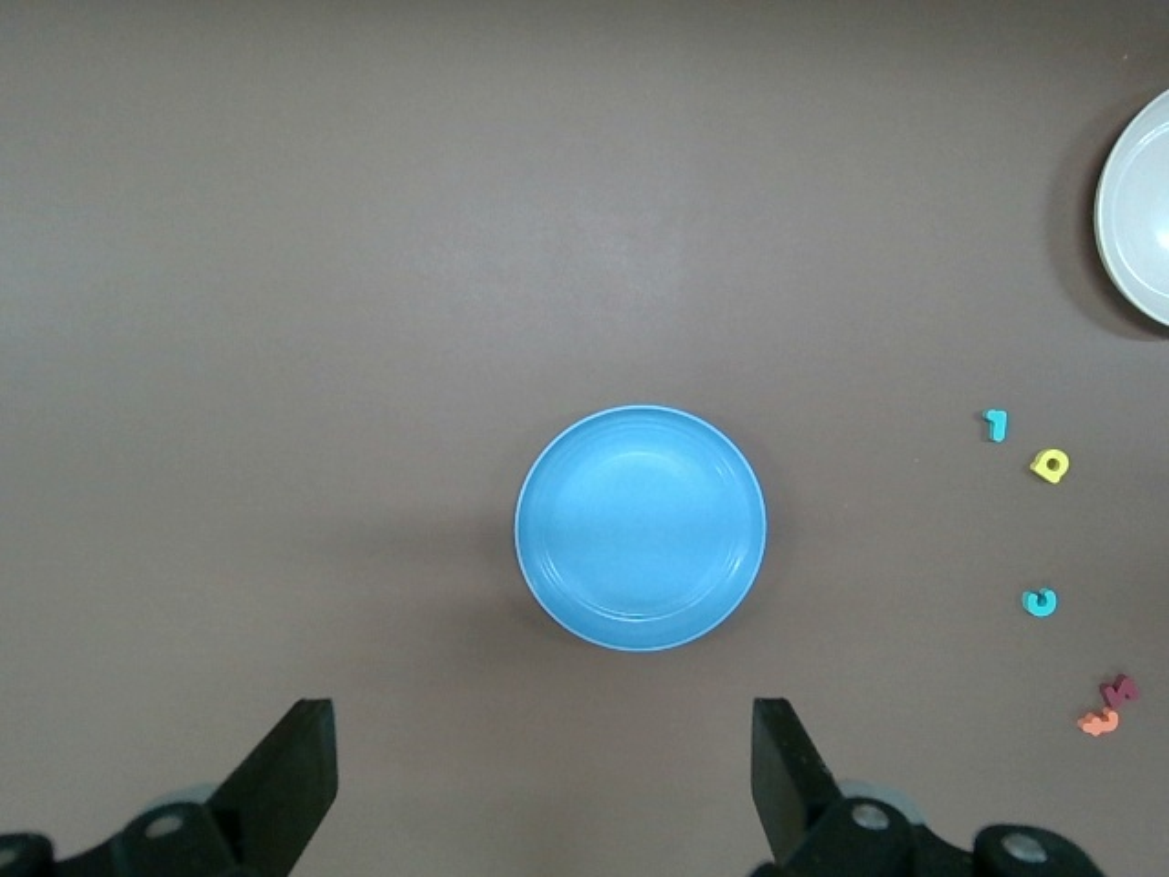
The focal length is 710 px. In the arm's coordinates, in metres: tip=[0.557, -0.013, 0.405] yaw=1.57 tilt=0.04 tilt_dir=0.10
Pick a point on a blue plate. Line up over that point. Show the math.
Blue plate: pixel (640, 527)
Spot straight below the gripper: (575, 458)
Gap right in the image ≈ 0.051 m
Gap up in the image ≈ -0.058 m
Image right, in the arm's axes = (cos(yaw), sin(yaw)) = (cos(1.57), sin(1.57)) = (0.001, 1.000)
Image up, in the arm's axes = (-sin(yaw), cos(yaw)) = (-1.000, 0.001)
Move = gap right × image right + gap up × image up = 0.051 × (0.001, 1.000) + (-0.058) × (-1.000, 0.001) = (0.058, 0.051) m
New position = tip + move = (0.557, -0.013) + (0.058, 0.051) = (0.615, 0.038) m
Length of the move = √(0.058² + 0.051²) = 0.077 m
Lined up to begin with (within 0.02 m)? 0.077 ≥ 0.02, so no
